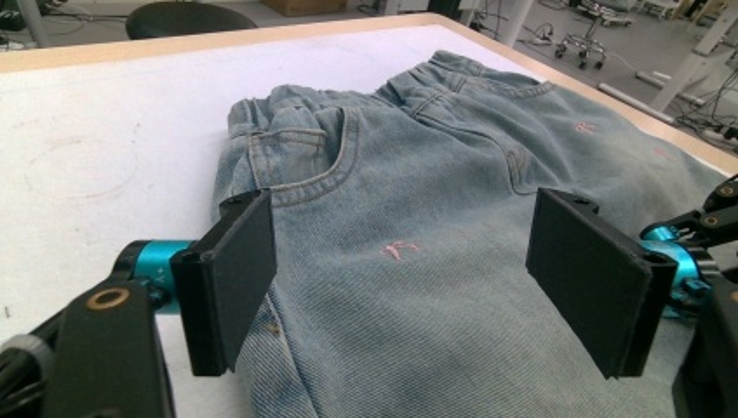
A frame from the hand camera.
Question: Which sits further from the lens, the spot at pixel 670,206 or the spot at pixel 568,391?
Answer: The spot at pixel 670,206.

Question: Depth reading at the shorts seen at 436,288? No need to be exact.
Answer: About 169 millimeters.

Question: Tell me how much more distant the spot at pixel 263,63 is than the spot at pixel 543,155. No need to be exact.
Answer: About 75 millimeters.

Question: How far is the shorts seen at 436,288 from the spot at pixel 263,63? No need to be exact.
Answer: About 265 millimeters.

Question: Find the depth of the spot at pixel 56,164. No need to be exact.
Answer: About 202 millimeters.

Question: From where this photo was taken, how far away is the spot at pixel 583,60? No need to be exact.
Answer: About 2825 millimeters.

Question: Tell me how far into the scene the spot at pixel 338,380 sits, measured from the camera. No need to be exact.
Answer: About 134 millimeters.

